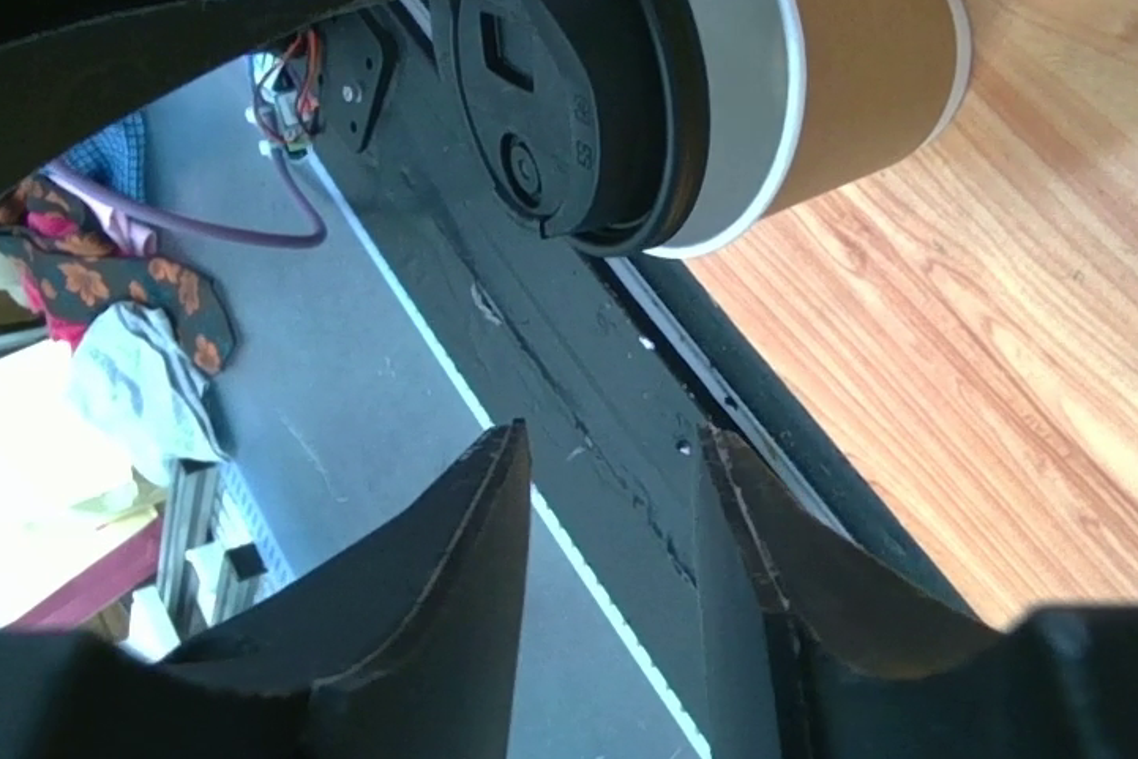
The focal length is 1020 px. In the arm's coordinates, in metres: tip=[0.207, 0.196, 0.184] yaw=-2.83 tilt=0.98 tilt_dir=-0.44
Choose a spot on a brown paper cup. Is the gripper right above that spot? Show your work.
Brown paper cup: at (837, 40)
Going straight down, the gripper lands at: (1111, 265)
Gap right in the image: about -0.033 m
Gap up in the image: about 0.057 m
Image right, in the arm's axes = (cos(yaw), sin(yaw)) = (cos(-2.83), sin(-2.83)) = (-0.952, -0.307)
Image up, in the arm's axes = (-sin(yaw), cos(yaw)) = (0.307, -0.952)
Move = gap right * image right + gap up * image up = -0.033 * (-0.952, -0.307) + 0.057 * (0.307, -0.952) = (0.049, -0.044) m
Target = tip + move = (0.207, 0.196) + (0.049, -0.044) = (0.256, 0.152) m
Length of the move = sqrt(0.049^2 + (-0.044)^2) = 0.066 m
Lined up (within 0.02 m)? 0.066 >= 0.02, so no
